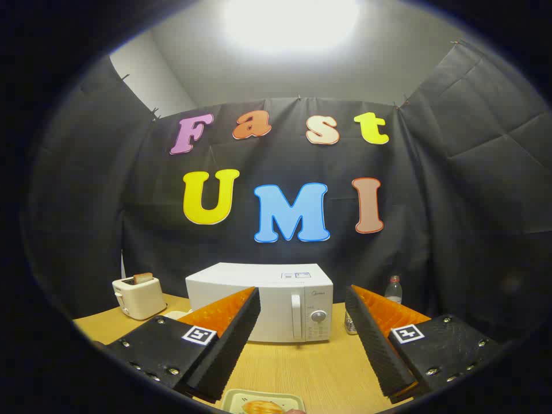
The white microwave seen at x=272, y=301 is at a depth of 41.1 centimetres.
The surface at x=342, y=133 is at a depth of 90.5 centimetres.
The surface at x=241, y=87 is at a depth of 179.3 centimetres.
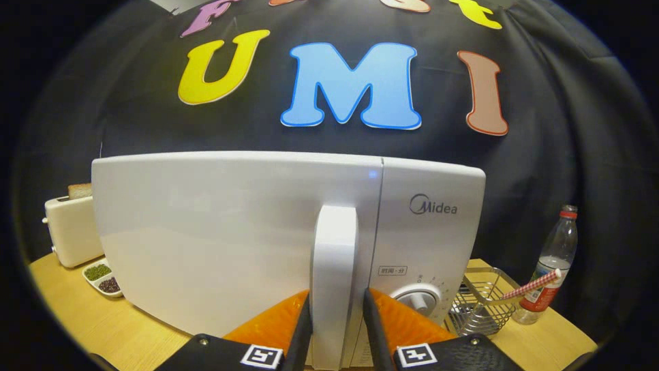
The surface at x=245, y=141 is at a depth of 53.6 centimetres.
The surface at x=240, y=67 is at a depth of 52.9 centimetres.
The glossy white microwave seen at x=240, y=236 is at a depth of 12.6 centimetres.
